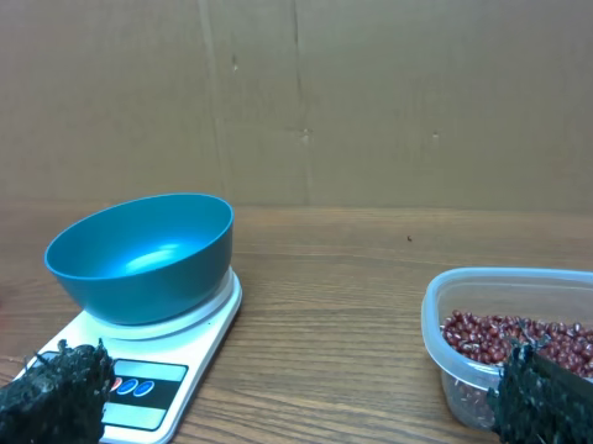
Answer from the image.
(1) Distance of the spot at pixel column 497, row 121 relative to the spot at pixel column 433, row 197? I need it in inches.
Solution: Somewhere around 5.4 in.
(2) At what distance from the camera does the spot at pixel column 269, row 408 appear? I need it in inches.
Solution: Roughly 12.0 in.
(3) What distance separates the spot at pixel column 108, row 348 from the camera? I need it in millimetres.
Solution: I'd estimate 350 mm.
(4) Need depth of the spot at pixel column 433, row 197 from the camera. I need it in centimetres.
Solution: 60.0 cm.
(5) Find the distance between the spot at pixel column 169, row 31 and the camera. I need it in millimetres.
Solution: 601 mm, roughly.
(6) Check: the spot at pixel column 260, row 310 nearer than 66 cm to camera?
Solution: Yes.
